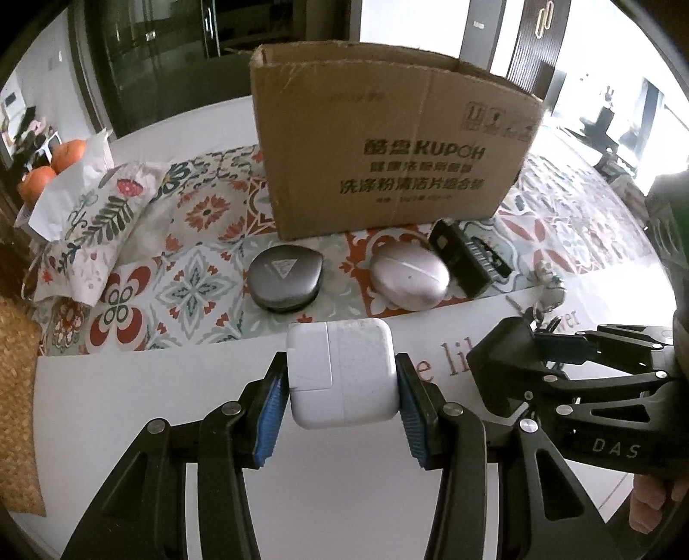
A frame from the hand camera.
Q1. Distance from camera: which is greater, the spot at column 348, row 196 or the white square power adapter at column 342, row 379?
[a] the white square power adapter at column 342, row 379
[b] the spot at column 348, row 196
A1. b

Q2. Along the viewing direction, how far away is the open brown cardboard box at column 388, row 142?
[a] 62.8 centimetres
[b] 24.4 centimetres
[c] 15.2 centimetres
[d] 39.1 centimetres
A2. c

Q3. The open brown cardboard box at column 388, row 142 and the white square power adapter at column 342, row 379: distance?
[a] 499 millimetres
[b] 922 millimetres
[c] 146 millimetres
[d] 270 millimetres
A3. c

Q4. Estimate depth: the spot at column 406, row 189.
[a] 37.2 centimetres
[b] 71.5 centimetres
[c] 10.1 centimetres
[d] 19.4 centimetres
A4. d

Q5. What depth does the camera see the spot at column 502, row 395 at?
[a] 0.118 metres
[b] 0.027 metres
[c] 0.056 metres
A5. a

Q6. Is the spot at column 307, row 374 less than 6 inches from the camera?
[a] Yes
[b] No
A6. a

